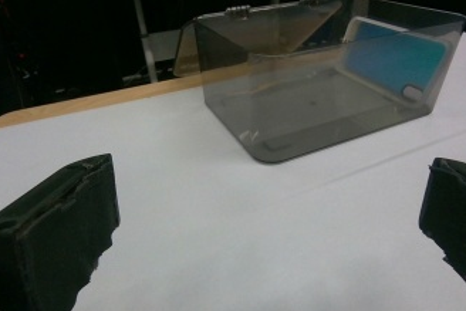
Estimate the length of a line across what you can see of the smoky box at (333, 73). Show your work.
True size ~ 25.7 cm
Edge pixels: (203, 91), (453, 58)
Size in pixels = sqrt((453 - 203)**2 + (91 - 58)**2) = 252 px
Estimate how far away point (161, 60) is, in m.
1.677
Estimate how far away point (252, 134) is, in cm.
26.6
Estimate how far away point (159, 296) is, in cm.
17.9
